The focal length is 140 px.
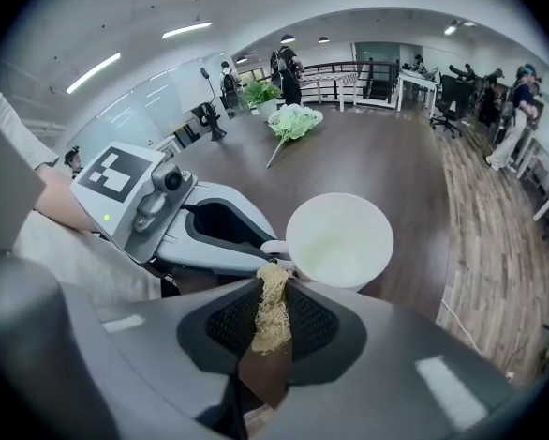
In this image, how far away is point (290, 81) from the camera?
6.424ft

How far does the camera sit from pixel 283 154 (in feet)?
1.200

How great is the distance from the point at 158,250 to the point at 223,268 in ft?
0.187

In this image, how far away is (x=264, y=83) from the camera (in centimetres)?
46.0

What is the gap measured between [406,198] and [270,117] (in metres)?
0.471

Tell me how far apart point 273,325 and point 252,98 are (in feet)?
2.485

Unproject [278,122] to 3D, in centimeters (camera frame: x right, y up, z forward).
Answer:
(1.2, 31.8, 40.4)

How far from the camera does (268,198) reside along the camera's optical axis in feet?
0.908

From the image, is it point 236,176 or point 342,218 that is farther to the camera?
point 236,176

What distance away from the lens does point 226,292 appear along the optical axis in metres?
0.083

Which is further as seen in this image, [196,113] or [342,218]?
[196,113]

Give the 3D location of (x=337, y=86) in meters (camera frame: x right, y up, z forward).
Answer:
(1.486, 3.123, 2.362)

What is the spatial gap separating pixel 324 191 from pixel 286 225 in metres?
0.096

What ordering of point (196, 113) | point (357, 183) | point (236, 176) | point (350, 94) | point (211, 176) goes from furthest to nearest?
1. point (196, 113)
2. point (350, 94)
3. point (211, 176)
4. point (236, 176)
5. point (357, 183)

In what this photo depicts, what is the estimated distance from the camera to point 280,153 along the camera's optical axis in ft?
1.227

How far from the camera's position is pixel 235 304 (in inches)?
2.98

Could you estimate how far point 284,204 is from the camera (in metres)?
0.257

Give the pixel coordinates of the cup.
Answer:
(341, 238)
